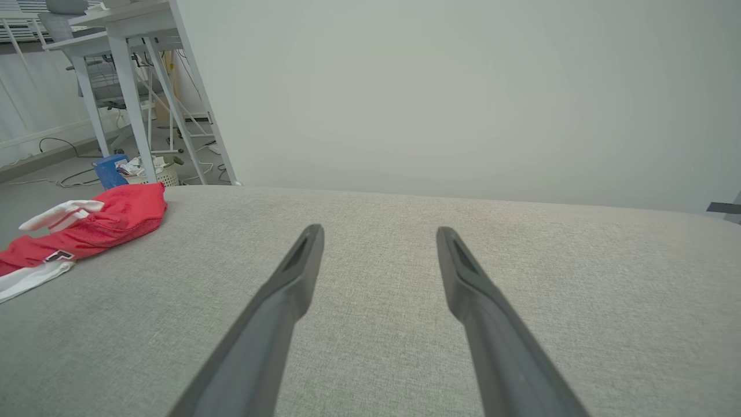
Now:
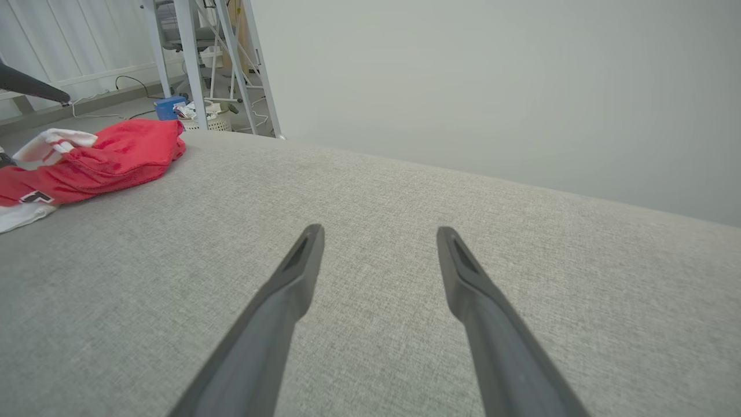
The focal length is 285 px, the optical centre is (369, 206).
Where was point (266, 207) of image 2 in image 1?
[252, 235]
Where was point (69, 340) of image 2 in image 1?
[141, 334]
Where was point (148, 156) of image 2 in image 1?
[146, 213]
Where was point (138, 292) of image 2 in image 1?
[180, 299]
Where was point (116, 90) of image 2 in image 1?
[40, 153]
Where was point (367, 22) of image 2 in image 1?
[303, 89]
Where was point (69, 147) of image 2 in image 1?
[86, 213]
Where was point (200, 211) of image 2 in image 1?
[203, 245]
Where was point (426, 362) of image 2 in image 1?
[365, 295]
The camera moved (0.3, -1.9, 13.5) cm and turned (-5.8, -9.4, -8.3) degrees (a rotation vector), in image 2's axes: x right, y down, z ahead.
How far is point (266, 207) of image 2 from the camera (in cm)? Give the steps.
Same point in image 1: (252, 235)
Lens distortion: small
With the camera's turn undone = (252, 235) rotated by (5.8, 9.4, 8.3) degrees = (303, 192)
Disparity in x = 303 - 266 = 37 px
Pixels from centre = 303 - 369 = -66 px
Depth = (focal length * move right - pixels from centre * move ahead) / disparity = (285 * 0.3 - (-66) * 13.5) / 37 = (85.5 - (-891)) / 37 = 976.5 / 37 = 26.4 cm
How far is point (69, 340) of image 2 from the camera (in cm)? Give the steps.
Same point in image 1: (141, 334)
Lens distortion: too large to triangulate
Depth: about 16.1 cm
